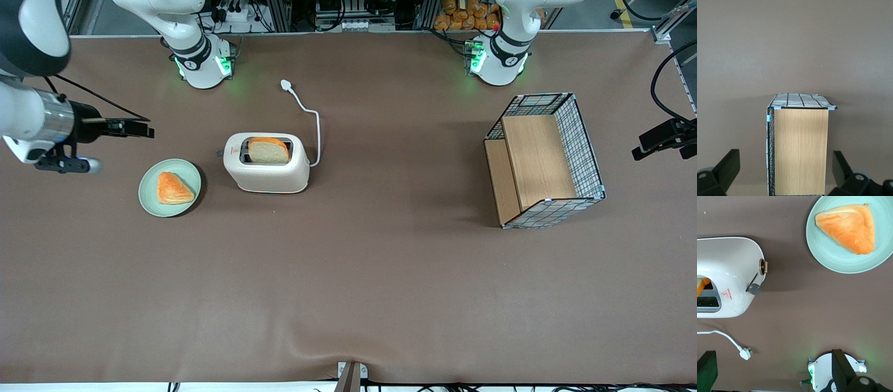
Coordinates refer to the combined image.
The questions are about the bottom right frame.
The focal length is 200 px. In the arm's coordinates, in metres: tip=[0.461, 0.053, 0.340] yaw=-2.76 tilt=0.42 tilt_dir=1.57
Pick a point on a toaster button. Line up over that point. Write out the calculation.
Toaster button: pixel (754, 288)
Where the gripper would land: (807, 233)
Gap right in the picture ≈ -0.091 m
Gap up in the picture ≈ -0.073 m
Picture right, in the arm's axes = (cos(yaw), sin(yaw)) = (cos(-2.76), sin(-2.76)) = (-0.928, -0.372)
Picture up, in the arm's axes = (-sin(yaw), cos(yaw)) = (0.372, -0.928)
Move = gap right * picture right + gap up * picture up = -0.091 * (-0.928, -0.372) + (-0.073) * (0.372, -0.928) = (0.057, 0.102) m
Goal = tip + move = (0.461, 0.053) + (0.057, 0.102) = (0.518, 0.155) m
Distance to move = sqrt(0.057^2 + 0.102^2) = 0.117 m
Lined up to begin with (within 0.02 m)? 0.117 >= 0.02, so no
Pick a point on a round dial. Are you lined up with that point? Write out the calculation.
Round dial: pixel (763, 266)
Where the gripper would land: (807, 233)
Gap right in the picture ≈ -0.102 m
Gap up in the picture ≈ -0.073 m
Picture right, in the arm's axes = (cos(yaw), sin(yaw)) = (cos(-2.76), sin(-2.76)) = (-0.928, -0.372)
Picture up, in the arm's axes = (-sin(yaw), cos(yaw)) = (0.372, -0.928)
Move = gap right * picture right + gap up * picture up = -0.102 * (-0.928, -0.372) + (-0.073) * (0.372, -0.928) = (0.068, 0.106) m
Goal = tip + move = (0.461, 0.053) + (0.068, 0.106) = (0.529, 0.159) m
Distance to move = sqrt(0.068^2 + 0.106^2) = 0.126 m
Lined up (within 0.02 m)? 0.126 >= 0.02, so no
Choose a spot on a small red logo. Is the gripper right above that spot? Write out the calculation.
Small red logo: pixel (728, 294)
Where the gripper would land: (807, 233)
Gap right in the picture ≈ -0.137 m
Gap up in the picture ≈ -0.078 m
Picture right, in the arm's axes = (cos(yaw), sin(yaw)) = (cos(-2.76), sin(-2.76)) = (-0.928, -0.372)
Picture up, in the arm's axes = (-sin(yaw), cos(yaw)) = (0.372, -0.928)
Move = gap right * picture right + gap up * picture up = -0.137 * (-0.928, -0.372) + (-0.078) * (0.372, -0.928) = (0.098, 0.123) m
Goal = tip + move = (0.461, 0.053) + (0.098, 0.123) = (0.559, 0.176) m
Distance to move = sqrt(0.098^2 + 0.123^2) = 0.157 m
Lined up (within 0.02 m)? 0.157 >= 0.02, so no
